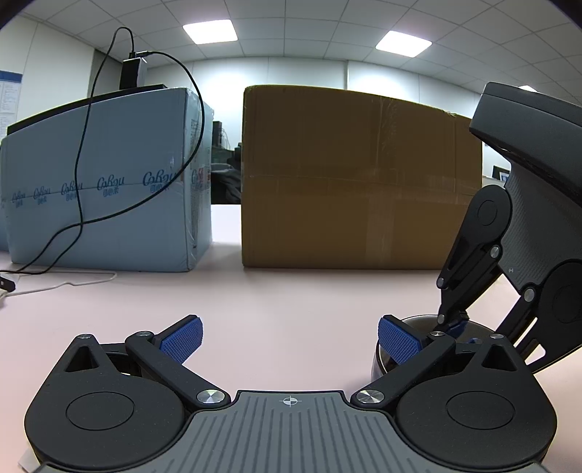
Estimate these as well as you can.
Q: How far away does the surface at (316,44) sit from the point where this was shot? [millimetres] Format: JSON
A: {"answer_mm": 2838}
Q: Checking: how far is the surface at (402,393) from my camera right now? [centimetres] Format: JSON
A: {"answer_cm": 6.1}
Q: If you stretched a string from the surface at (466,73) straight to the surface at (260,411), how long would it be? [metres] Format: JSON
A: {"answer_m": 4.632}
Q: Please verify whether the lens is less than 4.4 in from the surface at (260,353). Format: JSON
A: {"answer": false}
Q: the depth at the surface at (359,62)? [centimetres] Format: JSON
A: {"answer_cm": 330.2}
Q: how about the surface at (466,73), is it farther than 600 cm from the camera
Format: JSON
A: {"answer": false}
